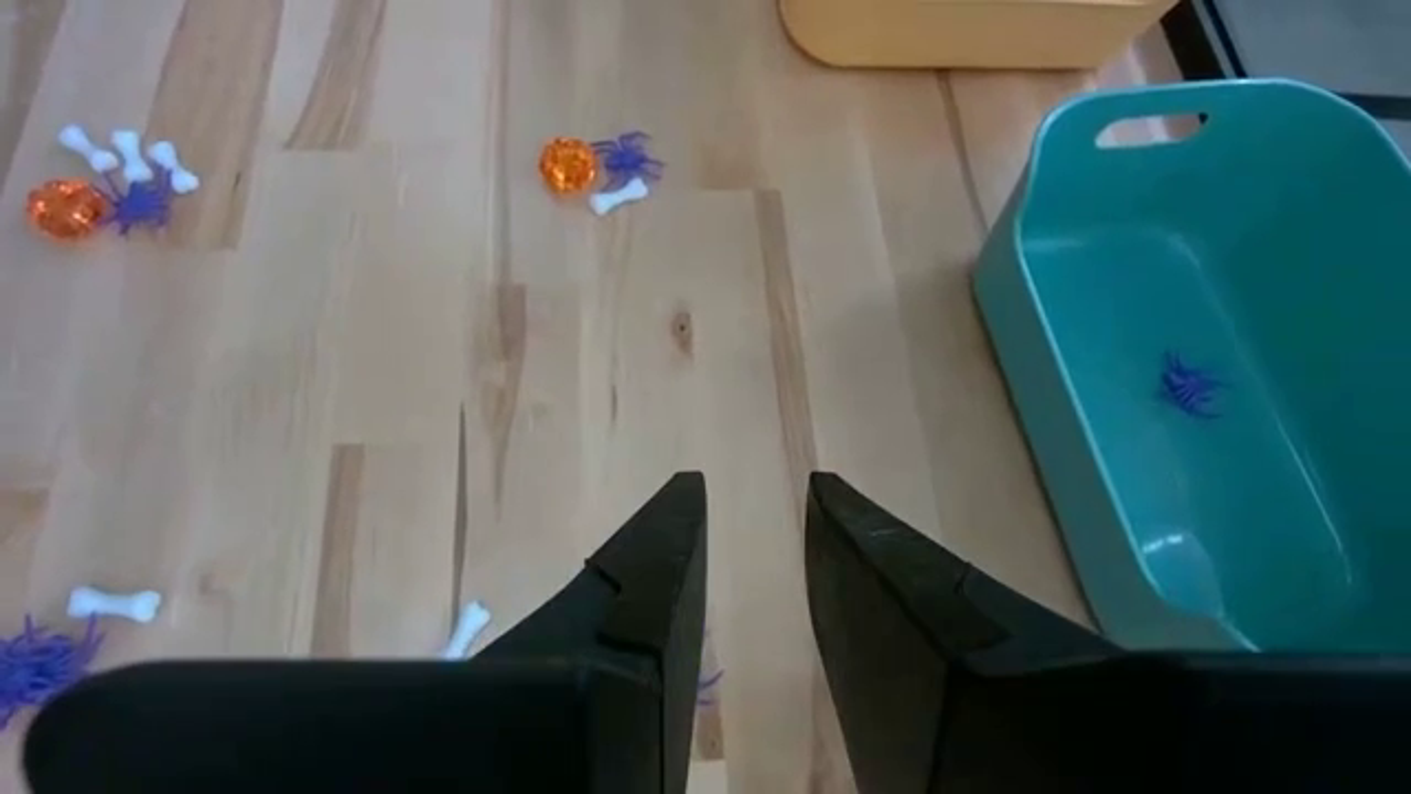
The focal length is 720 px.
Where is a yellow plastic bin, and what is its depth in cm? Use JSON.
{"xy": [986, 34], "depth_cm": 32.3}
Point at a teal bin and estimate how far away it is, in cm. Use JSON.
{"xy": [1193, 276], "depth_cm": 31.7}
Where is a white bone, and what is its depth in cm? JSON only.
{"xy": [91, 603], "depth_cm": 22.1}
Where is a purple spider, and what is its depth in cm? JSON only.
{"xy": [625, 157], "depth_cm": 31.0}
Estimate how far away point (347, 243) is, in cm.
28.0
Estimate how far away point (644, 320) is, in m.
0.283
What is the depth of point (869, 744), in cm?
7.9
